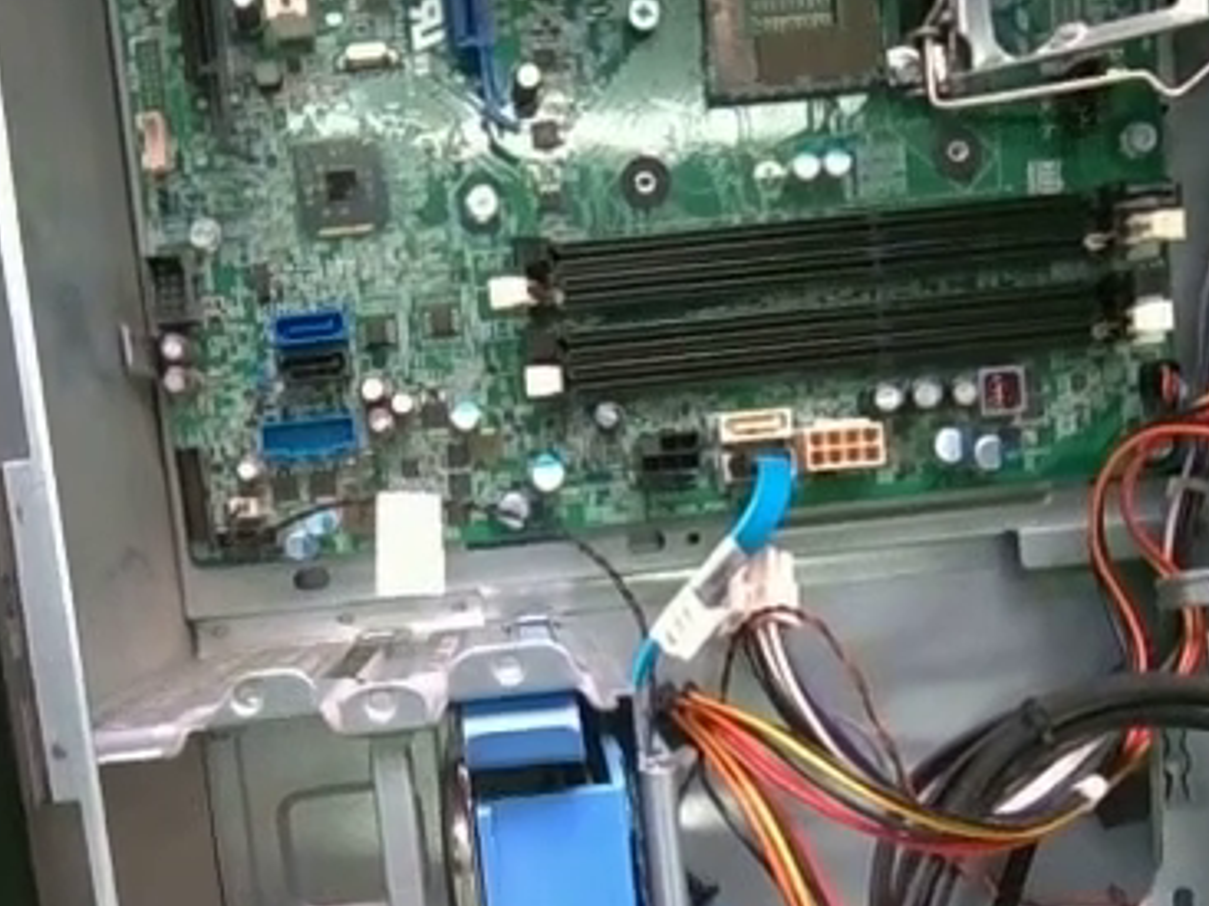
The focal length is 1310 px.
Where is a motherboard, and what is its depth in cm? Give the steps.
Position in the image: (561, 196)
Opposite edges: (139, 202), (1160, 121)
Size in the image = sqrt((1160 - 139)^2 + (202 - 121)^2) = 1024 px
Actual size ≈ 24.8 cm
Distance = focal length * actual size / size in the image = 1310 * 24.8 / 1024 = 31.7 cm
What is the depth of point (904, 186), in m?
0.314
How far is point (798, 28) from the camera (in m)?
0.310
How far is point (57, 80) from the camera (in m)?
0.267
